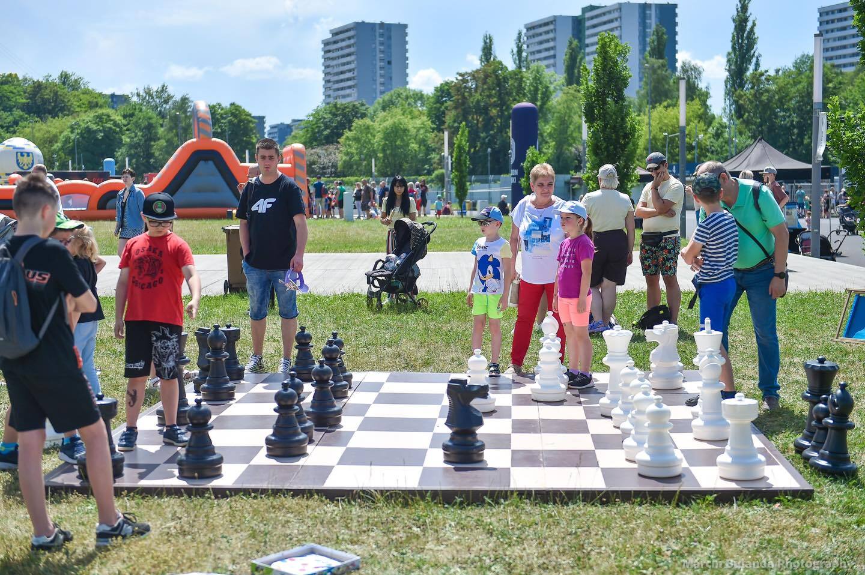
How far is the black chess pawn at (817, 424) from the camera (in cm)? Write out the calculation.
Endpoints: (825, 396), (809, 461)
True size: about 40.6 cm
Size in pixels = sqrt((825 - 809)^2 + (461 - 396)^2) = 67 px
Focal length: about 830 px
Distance = focal length * true size / size in pixels = 830 * 40.6 / 67 = 503.0 cm
